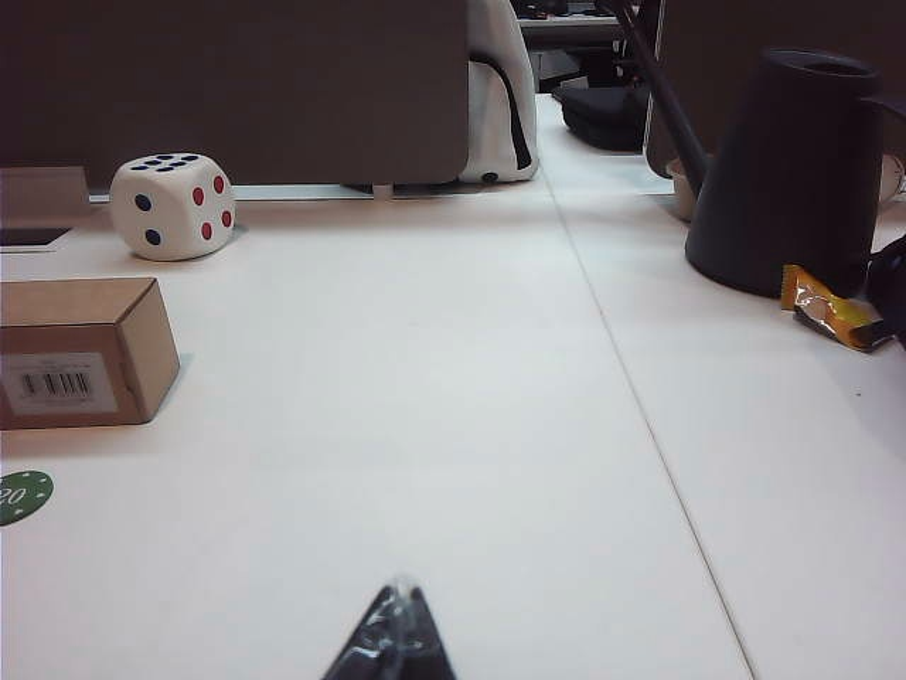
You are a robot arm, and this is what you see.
Question: How far apart sideways are the gripper tips and the long brown rectangular box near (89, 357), and in what direction? Roughly is fine.
Answer: left: 202 millimetres

Question: What distance along the pointing axis separates the jaws from the long brown rectangular box? Roughly is fine.
Answer: 235 millimetres

Question: I need to line up with the green chip. How far sideways? Roughly is fine.
Answer: left: 218 millimetres

